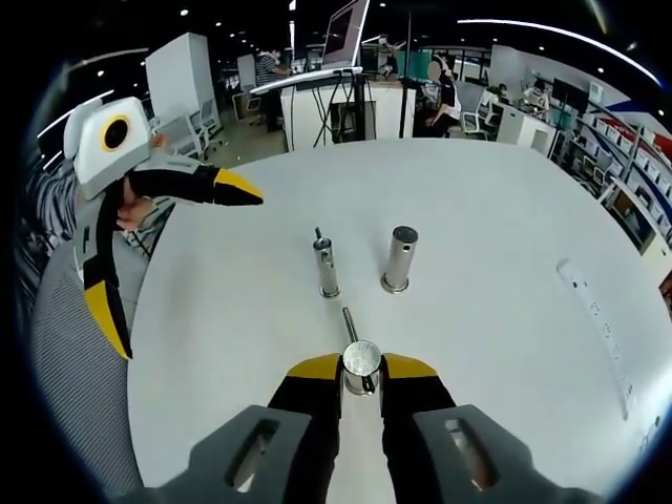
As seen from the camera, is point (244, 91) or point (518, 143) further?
point (244, 91)

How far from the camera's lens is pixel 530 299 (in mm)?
185

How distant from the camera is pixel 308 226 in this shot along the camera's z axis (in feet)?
0.882

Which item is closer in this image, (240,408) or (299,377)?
(299,377)

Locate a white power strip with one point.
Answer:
(600, 316)

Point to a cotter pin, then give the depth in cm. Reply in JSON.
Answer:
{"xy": [350, 322], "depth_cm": 18.1}

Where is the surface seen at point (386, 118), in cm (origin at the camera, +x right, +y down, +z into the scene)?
(31.8, -118.8, 161.9)

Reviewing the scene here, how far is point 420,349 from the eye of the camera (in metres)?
0.165

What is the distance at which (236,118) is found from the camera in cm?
352.7

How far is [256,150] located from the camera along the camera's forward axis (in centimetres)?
240.9

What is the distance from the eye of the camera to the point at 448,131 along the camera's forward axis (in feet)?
6.239

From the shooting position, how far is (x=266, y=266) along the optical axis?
0.228 m

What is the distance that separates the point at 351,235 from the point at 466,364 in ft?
0.595

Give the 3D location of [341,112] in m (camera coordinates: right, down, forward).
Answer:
(-0.085, -1.546, 2.027)

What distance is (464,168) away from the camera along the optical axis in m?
0.383

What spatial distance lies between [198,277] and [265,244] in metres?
0.093

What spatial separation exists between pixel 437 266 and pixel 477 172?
289 mm

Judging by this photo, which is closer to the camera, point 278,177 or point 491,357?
point 491,357

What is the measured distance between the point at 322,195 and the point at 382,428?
11.43 inches
